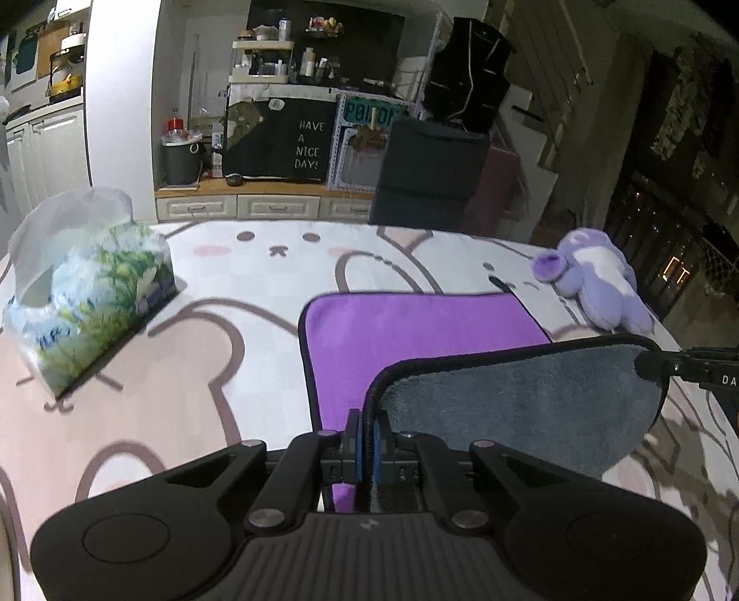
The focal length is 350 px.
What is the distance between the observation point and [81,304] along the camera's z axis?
19.9 centimetres

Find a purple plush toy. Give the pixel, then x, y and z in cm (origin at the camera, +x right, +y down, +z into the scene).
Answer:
[596, 287], at (33.2, -7.4, 41.9)

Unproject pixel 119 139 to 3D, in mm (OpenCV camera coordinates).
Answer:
(-1328, -1060, 1254)

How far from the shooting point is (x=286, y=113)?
4.997ft

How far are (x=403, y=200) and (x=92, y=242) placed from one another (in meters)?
1.020

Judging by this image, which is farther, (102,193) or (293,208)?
(293,208)

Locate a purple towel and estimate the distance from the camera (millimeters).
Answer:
[416,333], 336 millimeters

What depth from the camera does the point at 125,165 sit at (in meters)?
1.371

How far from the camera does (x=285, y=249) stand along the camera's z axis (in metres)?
0.406

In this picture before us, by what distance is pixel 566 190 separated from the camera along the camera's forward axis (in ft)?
8.107

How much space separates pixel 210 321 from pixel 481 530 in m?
0.300

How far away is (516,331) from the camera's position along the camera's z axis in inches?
14.70

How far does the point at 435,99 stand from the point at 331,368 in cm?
181.8

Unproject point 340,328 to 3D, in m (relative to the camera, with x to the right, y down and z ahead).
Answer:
(-0.026, -0.009, 0.321)

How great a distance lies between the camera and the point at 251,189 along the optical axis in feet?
5.661

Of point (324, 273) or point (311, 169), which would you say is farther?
point (311, 169)

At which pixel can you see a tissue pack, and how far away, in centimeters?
[93,296], 20.8 centimeters

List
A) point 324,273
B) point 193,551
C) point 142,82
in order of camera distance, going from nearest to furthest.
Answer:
point 193,551, point 324,273, point 142,82

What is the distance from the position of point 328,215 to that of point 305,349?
1.794 m

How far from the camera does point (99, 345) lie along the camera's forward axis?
22.7 cm
